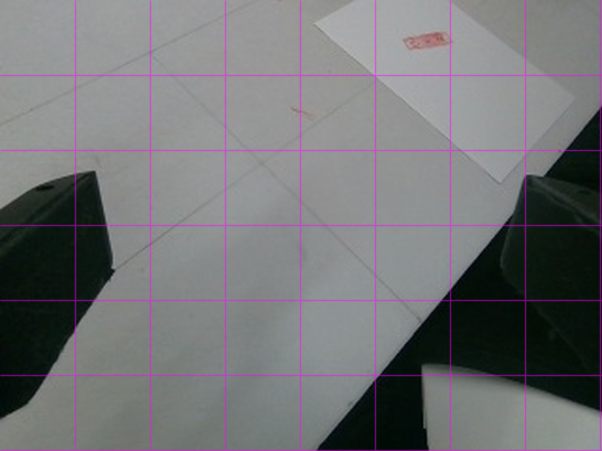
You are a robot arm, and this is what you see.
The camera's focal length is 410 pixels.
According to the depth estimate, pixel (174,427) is 147mm from the camera.
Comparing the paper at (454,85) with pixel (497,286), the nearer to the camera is pixel (497,286).
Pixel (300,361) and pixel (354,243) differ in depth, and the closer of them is pixel (300,361).
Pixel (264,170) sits 203mm from the camera.
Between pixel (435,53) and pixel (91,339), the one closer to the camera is pixel (91,339).
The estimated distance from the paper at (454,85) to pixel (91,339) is 245mm.
